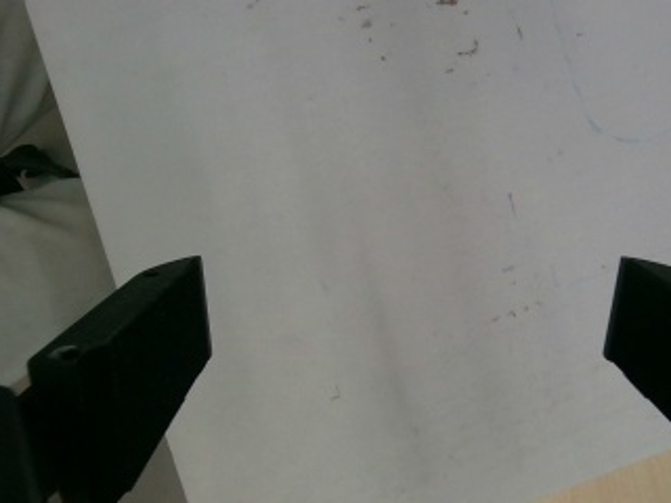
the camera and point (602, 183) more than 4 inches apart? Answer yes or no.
Yes.
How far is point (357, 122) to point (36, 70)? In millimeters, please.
348
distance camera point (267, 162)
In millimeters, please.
270
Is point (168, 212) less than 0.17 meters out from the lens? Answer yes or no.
No.
